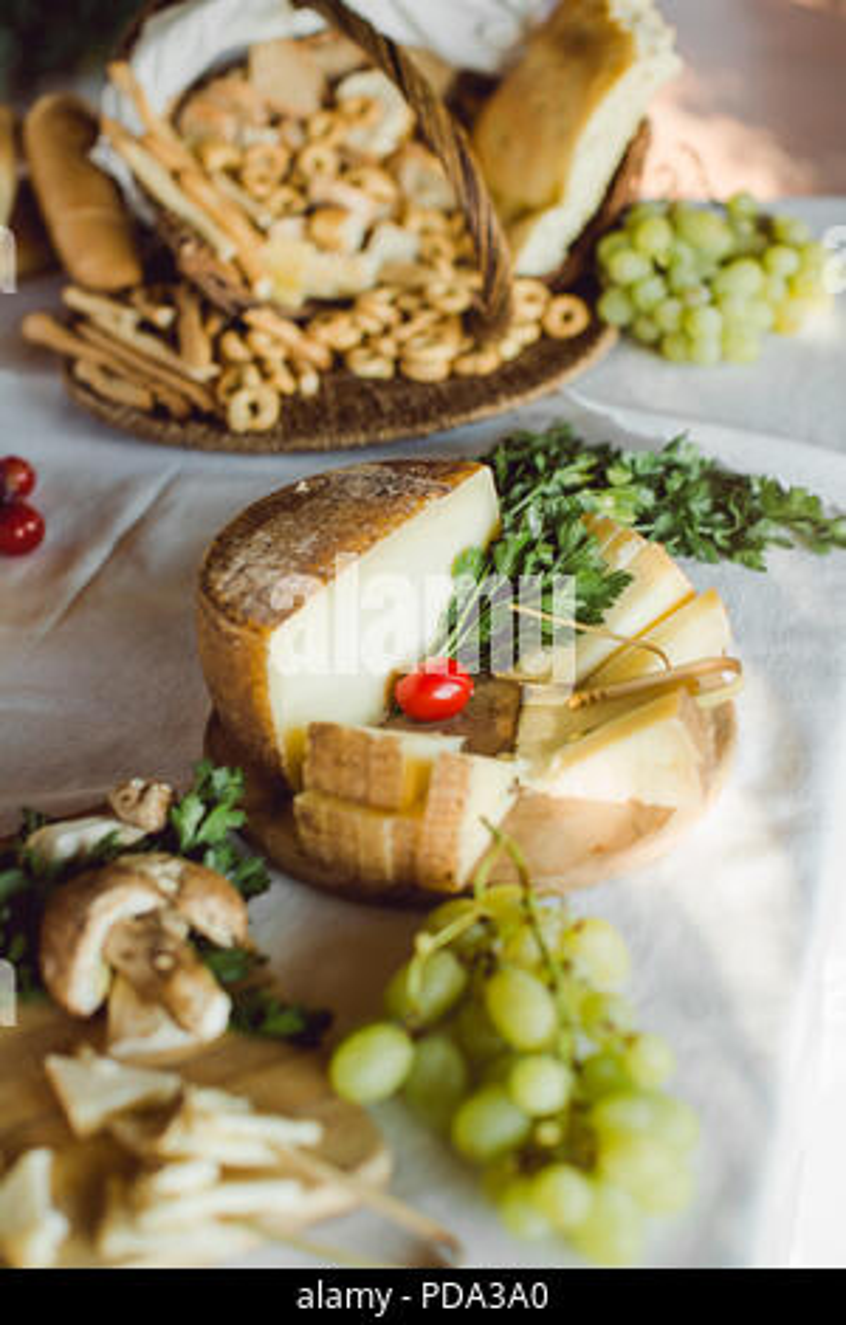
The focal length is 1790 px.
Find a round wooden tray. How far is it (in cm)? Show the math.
Pixel: (370, 404)
Endpoints: (88, 410), (613, 342)
Apparent size = √((613 - 88)² + (410 - 342)²) = 529 px
True size ≈ 27.3 cm
Depth = focal length × true size / apparent size = 1790 × 27.3 / 529 = 92.4 cm
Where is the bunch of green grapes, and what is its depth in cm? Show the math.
Pixel: (534, 1069)
Endpoints: (427, 923), (647, 1224)
Apparent size = √((647 - 427)² + (1224 - 923)²) = 373 px
True size ≈ 11.7 cm
Depth = focal length × true size / apparent size = 1790 × 11.7 / 373 = 56.1 cm
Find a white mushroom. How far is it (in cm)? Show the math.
Pixel: (142, 937)
Endpoints: (43, 934), (246, 940)
Apparent size = √((246 - 43)² + (940 - 934)²) = 203 px
True size ≈ 6.8 cm
Depth = focal length × true size / apparent size = 1790 × 6.8 / 203 = 60.0 cm
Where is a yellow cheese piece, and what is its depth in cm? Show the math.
Pixel: (635, 756)
Endpoints: (534, 787), (706, 737)
Apparent size = √((706 - 534)² + (787 - 737)²) = 179 px
True size ≈ 6.5 cm
Depth = focal length × true size / apparent size = 1790 × 6.5 / 179 = 65.0 cm
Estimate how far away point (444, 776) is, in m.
0.618
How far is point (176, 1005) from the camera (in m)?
0.591
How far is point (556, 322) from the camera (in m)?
0.986
